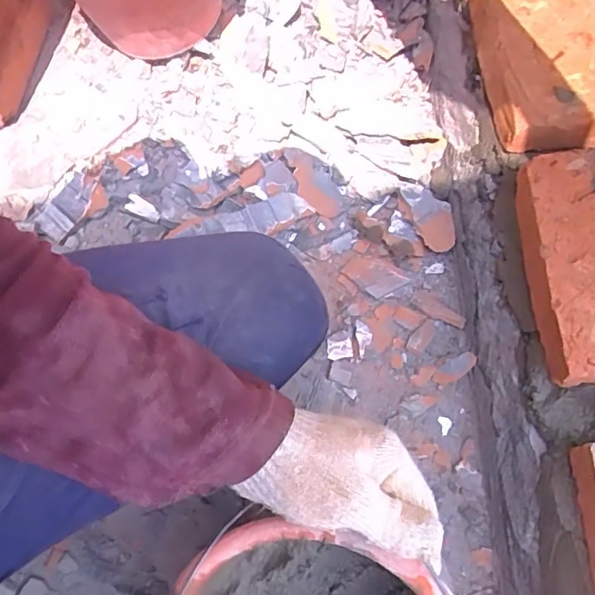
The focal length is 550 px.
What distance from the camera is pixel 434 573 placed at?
31.9 centimetres

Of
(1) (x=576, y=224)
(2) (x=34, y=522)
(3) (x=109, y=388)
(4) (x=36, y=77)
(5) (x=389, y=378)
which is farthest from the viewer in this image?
(4) (x=36, y=77)

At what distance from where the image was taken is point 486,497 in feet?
1.748

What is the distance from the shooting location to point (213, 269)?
0.360 m

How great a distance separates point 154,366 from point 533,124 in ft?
1.308

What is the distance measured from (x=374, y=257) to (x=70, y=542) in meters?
0.424

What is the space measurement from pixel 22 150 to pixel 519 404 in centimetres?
63.3

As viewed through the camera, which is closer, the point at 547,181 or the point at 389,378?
the point at 547,181

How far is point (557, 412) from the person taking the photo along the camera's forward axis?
0.446 metres

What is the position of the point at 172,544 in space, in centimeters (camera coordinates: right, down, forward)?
(-12.2, 24.1, 54.5)

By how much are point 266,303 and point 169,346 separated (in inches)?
3.14

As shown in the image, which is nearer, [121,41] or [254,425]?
[254,425]

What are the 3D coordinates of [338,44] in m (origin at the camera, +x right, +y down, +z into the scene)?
(0.054, -0.334, 0.709)

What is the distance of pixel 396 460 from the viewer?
32.8cm

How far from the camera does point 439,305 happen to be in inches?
23.57

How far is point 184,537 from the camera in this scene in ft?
1.796

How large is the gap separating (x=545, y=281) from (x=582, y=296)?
31mm

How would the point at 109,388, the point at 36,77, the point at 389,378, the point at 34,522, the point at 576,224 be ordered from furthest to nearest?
the point at 36,77, the point at 389,378, the point at 576,224, the point at 34,522, the point at 109,388

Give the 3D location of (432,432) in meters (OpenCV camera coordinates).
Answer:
(0.140, 0.139, 0.569)

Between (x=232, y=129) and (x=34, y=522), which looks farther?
(x=232, y=129)

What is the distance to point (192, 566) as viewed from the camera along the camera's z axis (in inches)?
14.37

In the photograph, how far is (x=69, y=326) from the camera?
28.4cm

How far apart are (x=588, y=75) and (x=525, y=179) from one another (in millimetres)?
126
